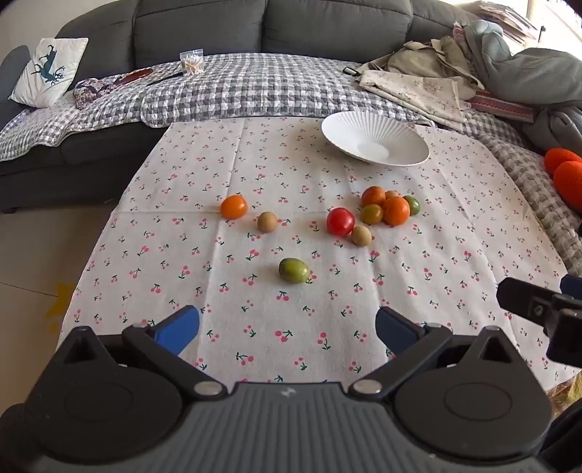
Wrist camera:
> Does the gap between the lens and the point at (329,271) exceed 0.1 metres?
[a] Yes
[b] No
a
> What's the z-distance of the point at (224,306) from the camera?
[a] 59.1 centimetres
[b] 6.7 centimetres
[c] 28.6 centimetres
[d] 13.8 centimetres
c
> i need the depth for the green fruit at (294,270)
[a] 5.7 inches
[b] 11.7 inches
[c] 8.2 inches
b
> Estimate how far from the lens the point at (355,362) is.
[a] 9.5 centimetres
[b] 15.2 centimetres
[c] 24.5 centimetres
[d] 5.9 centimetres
c
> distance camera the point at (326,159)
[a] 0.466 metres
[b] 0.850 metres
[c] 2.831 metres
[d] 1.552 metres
a
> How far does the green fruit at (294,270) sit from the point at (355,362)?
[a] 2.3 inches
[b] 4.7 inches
b
